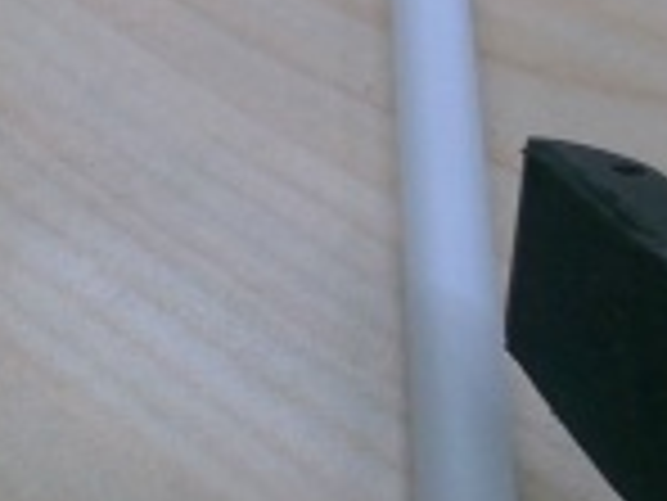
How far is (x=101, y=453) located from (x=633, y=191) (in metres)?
0.083

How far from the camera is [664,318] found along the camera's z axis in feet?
0.271

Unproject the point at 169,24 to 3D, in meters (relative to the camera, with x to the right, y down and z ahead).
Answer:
(-0.029, -0.040, 0.169)

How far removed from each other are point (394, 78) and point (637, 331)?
85 millimetres

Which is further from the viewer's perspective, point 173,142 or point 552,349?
point 173,142

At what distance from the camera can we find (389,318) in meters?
0.148

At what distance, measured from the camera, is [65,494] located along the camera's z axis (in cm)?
13.7

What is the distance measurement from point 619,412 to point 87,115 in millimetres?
103

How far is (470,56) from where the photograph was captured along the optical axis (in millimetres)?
163

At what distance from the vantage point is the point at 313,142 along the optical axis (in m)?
0.159

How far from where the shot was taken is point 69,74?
0.539ft

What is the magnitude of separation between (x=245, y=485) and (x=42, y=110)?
0.232 ft

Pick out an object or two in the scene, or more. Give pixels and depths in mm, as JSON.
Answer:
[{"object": "white tube", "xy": [439, 164], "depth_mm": 153}]

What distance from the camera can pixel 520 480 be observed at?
0.456ft

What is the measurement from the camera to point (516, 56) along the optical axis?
0.166 meters

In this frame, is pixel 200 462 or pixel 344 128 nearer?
pixel 200 462

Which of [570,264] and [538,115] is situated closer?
[570,264]

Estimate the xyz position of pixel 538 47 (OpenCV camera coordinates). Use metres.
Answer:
(0.033, -0.033, 0.166)
